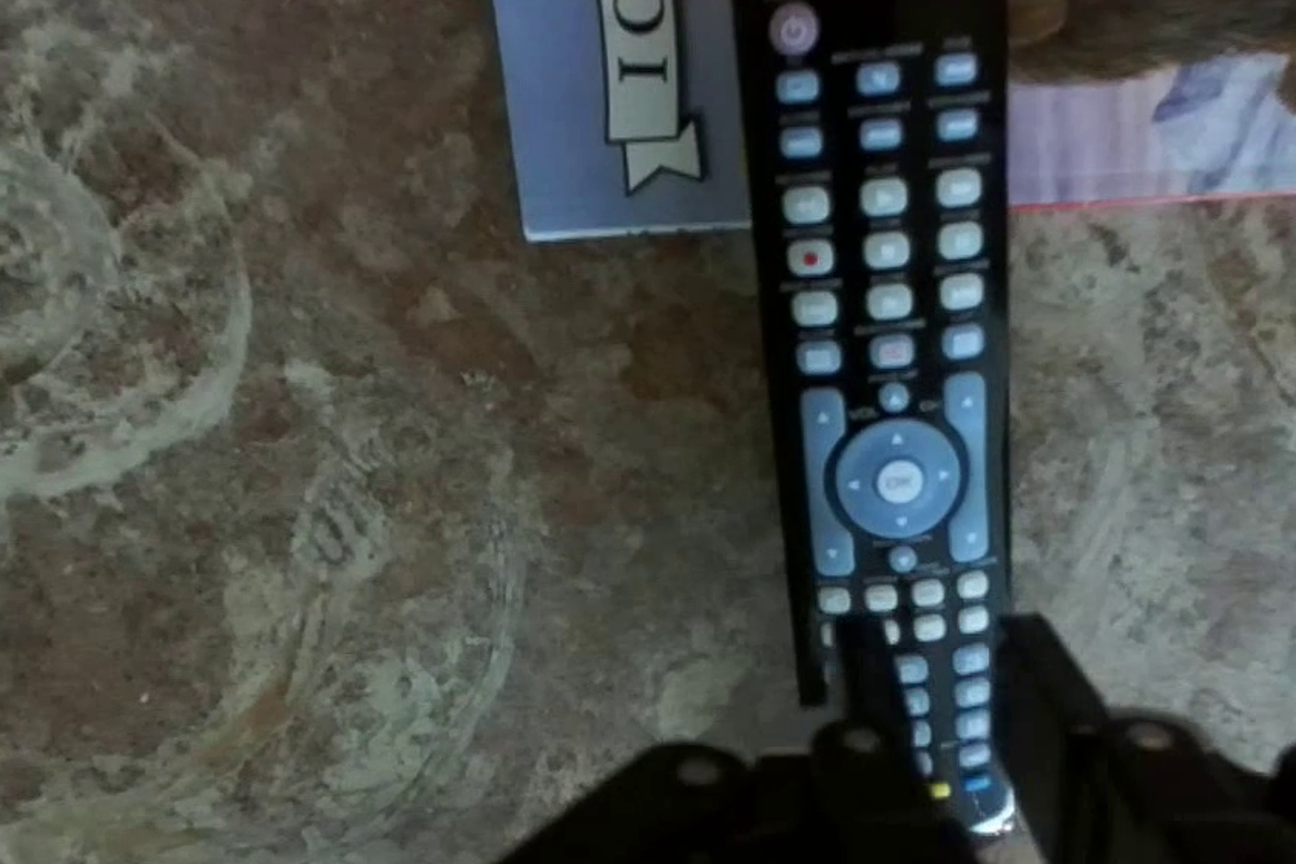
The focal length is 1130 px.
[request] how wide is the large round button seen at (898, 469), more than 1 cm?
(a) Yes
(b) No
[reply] (a) Yes
